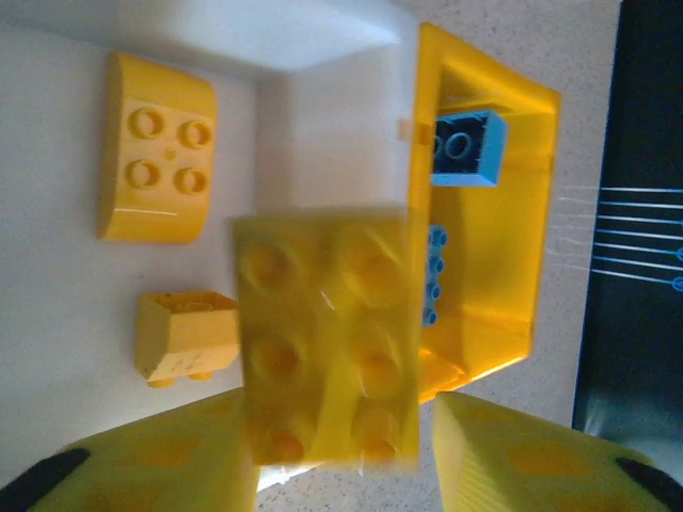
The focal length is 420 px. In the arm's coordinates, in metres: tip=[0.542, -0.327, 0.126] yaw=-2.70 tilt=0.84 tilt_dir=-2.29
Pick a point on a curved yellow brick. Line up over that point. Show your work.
Curved yellow brick: at (160, 160)
Where the gripper would land: (347, 407)
Offset right in the image ≈ -0.006 m
Offset up in the image ≈ 0.057 m
Image right, in the arm's axes = (cos(yaw), sin(yaw)) = (cos(-2.70), sin(-2.70)) = (-0.904, -0.427)
Image up, in the arm's axes = (-sin(yaw), cos(yaw)) = (0.427, -0.904)
Move = offset right × image right + offset up × image up = -0.006 × (-0.904, -0.427) + 0.057 × (0.427, -0.904) = (0.030, -0.049) m
Goal = tip + move = (0.542, -0.327) + (0.030, -0.049) = (0.572, -0.376) m
Length of the move = √(0.030² + (-0.049)²) = 0.057 m
Lined up already (within 0.02 m)? 0.057 ≥ 0.02, so no
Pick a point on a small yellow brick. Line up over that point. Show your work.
Small yellow brick: at (187, 335)
Where the gripper would land: (347, 407)
Offset right in the image ≈ -0.005 m
Offset up in the image ≈ 0.000 m
Image right, in the arm's axes = (cos(yaw), sin(yaw)) = (cos(-2.70), sin(-2.70)) = (-0.904, -0.427)
Image up, in the arm's axes = (-sin(yaw), cos(yaw)) = (0.427, -0.904)
Move = offset right × image right + offset up × image up = -0.005 × (-0.904, -0.427) + 0.000 × (0.427, -0.904) = (0.005, 0.002) m
Goal = tip + move = (0.542, -0.327) + (0.005, 0.002) = (0.547, -0.325) m
Length of the move = √(0.005² + 0.002²) = 0.005 m
Lined up already (within 0.02 m)? 0.005 < 0.02, so yes
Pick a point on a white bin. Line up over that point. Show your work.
White bin: at (320, 117)
Where the gripper would land: (347, 407)
Offset right in the image ≈ 0.044 m, after correcting for the viewing angle (in raw pixels, the point is left of the landing spot)
Offset up in the image ≈ 0.073 m
Image right, in the arm's axes = (cos(yaw), sin(yaw)) = (cos(-2.70), sin(-2.70)) = (-0.904, -0.427)
Image up, in the arm's axes = (-sin(yaw), cos(yaw)) = (0.427, -0.904)
Move = offset right × image right + offset up × image up = 0.044 × (-0.904, -0.427) + 0.073 × (0.427, -0.904) = (-0.009, -0.085) m
Goal = tip + move = (0.542, -0.327) + (-0.009, -0.085) = (0.533, -0.412) m
Length of the move = √((-0.009)² + (-0.085)²) = 0.085 m
Lined up already (within 0.02 m)? 0.085 ≥ 0.02, so no
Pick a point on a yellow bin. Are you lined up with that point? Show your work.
Yellow bin: at (539, 212)
Where the gripper would land: (347, 407)
Offset right in the image ≈ 0.164 m
Offset up in the image ≈ 0.034 m
Image right, in the arm's axes = (cos(yaw), sin(yaw)) = (cos(-2.70), sin(-2.70)) = (-0.904, -0.427)
Image up, in the arm's axes = (-sin(yaw), cos(yaw)) = (0.427, -0.904)
Move = offset right × image right + offset up × image up = 0.164 × (-0.904, -0.427) + 0.034 × (0.427, -0.904) = (-0.134, -0.101) m
Goal = tip + move = (0.542, -0.327) + (-0.134, -0.101) = (0.408, -0.428) m
Length of the move = √((-0.134)² + (-0.101)²) = 0.168 m
Lined up (within 0.02 m)? 0.168 ≥ 0.02, so no
